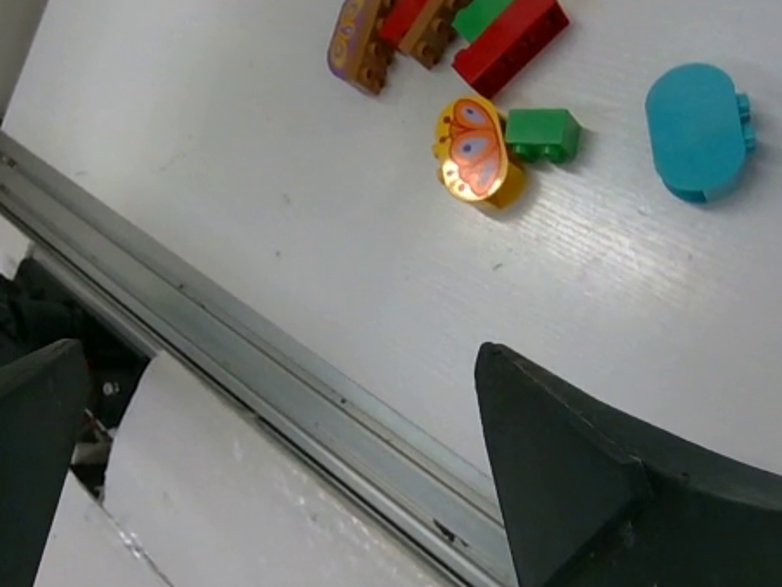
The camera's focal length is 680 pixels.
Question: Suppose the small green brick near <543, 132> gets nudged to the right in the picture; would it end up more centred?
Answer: No.

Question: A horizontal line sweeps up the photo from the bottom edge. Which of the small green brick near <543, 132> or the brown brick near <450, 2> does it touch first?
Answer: The small green brick.

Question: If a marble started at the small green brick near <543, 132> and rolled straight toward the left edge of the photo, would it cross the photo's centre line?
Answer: Yes.

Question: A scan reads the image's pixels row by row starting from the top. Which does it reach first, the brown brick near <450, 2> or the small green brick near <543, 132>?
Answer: The brown brick.

